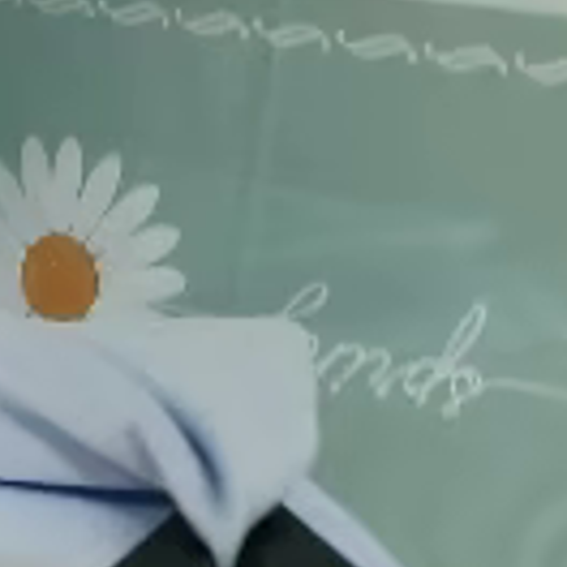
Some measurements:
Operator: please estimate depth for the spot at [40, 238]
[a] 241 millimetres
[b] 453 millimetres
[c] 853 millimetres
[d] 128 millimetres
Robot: [b] 453 millimetres
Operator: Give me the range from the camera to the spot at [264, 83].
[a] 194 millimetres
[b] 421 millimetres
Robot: [b] 421 millimetres
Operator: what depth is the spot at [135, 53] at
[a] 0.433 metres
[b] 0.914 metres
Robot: [a] 0.433 metres
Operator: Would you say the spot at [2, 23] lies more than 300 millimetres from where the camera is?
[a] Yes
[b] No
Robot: [a] Yes
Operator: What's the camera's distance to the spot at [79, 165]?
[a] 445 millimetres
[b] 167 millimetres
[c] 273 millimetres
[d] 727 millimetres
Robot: [a] 445 millimetres
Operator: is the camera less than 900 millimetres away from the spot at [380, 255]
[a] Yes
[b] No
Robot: [a] Yes
